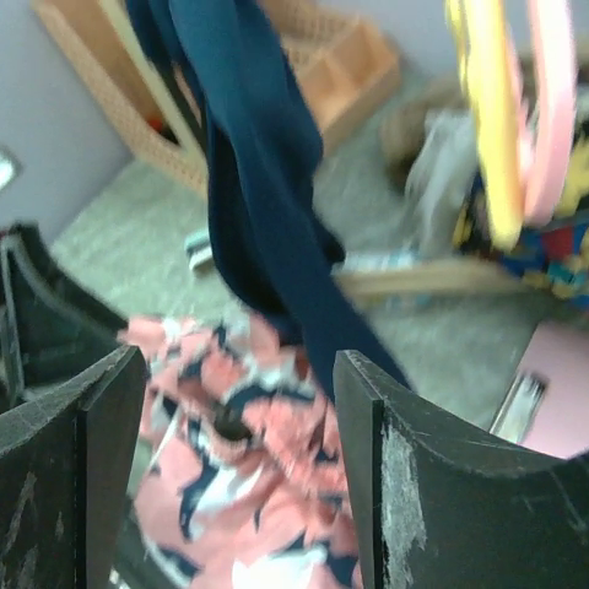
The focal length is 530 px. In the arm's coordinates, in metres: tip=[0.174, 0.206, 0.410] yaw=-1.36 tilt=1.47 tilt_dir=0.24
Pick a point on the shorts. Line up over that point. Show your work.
Shorts: pixel (246, 492)
Spot straight below the gripper: (392, 560)
Offset right in the image ≈ -0.116 m
Offset up in the image ≈ 0.051 m
Image right, in the arm's axes = (cos(yaw), sin(yaw)) = (cos(-1.36), sin(-1.36)) = (0.209, -0.978)
Image up, in the arm's axes = (-sin(yaw), cos(yaw)) = (0.978, 0.209)
Move = offset right × image right + offset up × image up = -0.116 × (0.209, -0.978) + 0.051 × (0.978, 0.209) = (0.026, 0.124) m
Goal = tip + move = (0.174, 0.206) + (0.026, 0.124) = (0.200, 0.330) m
Distance to move = √(0.026² + 0.124²) = 0.127 m
Lined up to begin with (within 0.02 m)? 0.127 ≥ 0.02, so no
